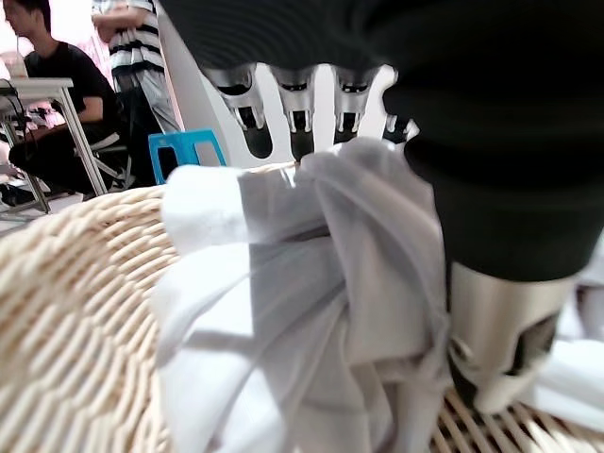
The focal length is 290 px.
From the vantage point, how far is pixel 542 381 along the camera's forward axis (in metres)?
0.111

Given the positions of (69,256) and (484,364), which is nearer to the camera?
(484,364)

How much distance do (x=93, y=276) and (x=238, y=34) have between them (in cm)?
16.9

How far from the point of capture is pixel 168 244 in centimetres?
22.8

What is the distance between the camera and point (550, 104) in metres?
0.043

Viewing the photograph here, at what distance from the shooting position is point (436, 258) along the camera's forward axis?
10.0cm

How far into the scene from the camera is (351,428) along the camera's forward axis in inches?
3.83

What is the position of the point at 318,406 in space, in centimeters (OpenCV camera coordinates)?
(0.3, 5.3, 9.7)

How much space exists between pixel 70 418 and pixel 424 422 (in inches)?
5.70

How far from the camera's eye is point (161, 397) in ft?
0.349

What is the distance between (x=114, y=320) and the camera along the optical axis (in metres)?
0.172

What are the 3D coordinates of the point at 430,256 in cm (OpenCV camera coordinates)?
(4.1, 0.4, 10.0)

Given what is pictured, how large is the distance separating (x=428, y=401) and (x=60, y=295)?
7.02 inches

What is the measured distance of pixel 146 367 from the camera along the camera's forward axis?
0.551 feet

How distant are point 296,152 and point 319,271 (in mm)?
92

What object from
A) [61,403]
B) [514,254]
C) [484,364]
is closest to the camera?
[514,254]
